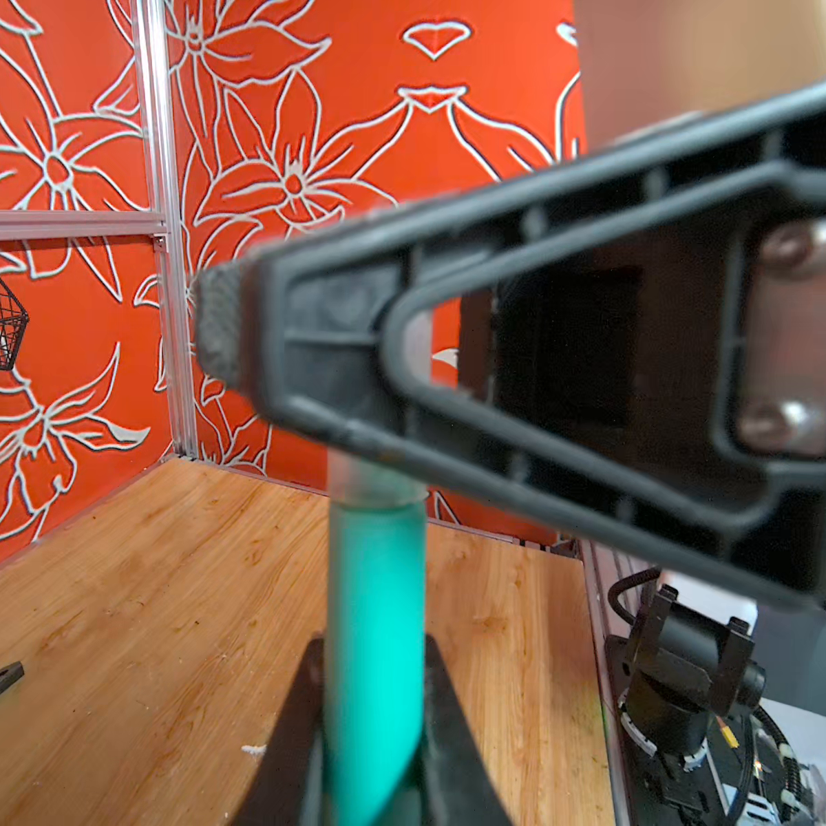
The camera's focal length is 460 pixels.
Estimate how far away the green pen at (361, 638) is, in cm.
6.5
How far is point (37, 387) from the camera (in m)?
0.64
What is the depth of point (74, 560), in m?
0.61
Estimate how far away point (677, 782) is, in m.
0.39
